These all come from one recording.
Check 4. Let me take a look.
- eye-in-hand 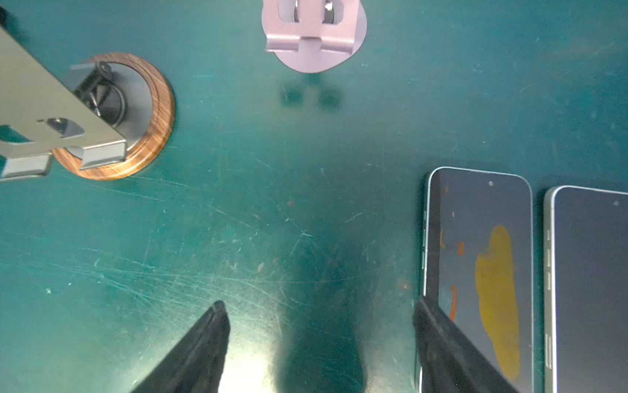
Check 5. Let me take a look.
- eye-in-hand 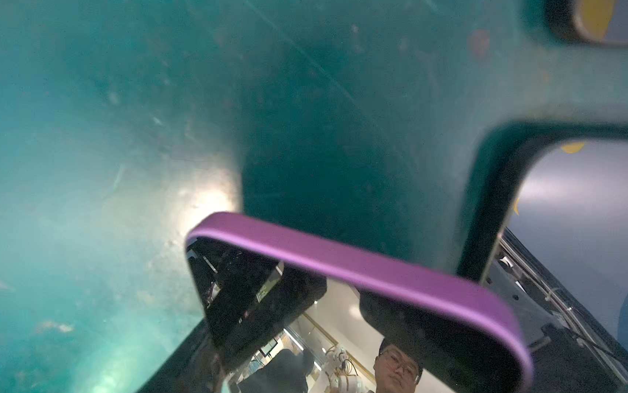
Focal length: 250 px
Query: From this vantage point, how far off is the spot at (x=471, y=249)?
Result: Roughly 0.087 metres.
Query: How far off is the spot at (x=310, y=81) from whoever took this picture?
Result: Roughly 0.063 metres.
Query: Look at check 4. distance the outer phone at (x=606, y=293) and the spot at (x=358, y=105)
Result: Roughly 0.207 metres.
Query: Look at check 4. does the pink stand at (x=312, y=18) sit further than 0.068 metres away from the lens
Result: Yes.
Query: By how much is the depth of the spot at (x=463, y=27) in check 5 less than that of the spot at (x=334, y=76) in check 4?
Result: 0.131 metres.
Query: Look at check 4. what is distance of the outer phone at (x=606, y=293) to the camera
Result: Roughly 0.172 metres.
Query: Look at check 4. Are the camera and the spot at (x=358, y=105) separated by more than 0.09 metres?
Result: Yes.
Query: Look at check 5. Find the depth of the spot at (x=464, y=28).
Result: Roughly 0.058 metres.
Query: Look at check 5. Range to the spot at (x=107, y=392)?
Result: Roughly 0.124 metres.
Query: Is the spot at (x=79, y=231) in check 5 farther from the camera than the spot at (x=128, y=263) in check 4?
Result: No.
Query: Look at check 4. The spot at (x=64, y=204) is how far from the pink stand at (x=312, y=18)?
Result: Roughly 0.216 metres.
